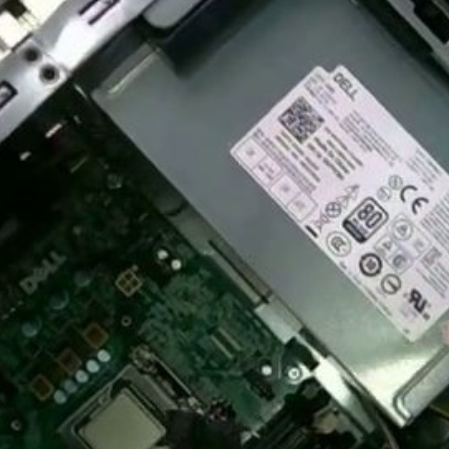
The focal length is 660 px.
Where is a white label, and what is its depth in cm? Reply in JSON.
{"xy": [332, 156], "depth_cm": 19.3}
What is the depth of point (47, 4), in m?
0.353
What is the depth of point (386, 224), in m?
0.193
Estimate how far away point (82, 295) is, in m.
0.330
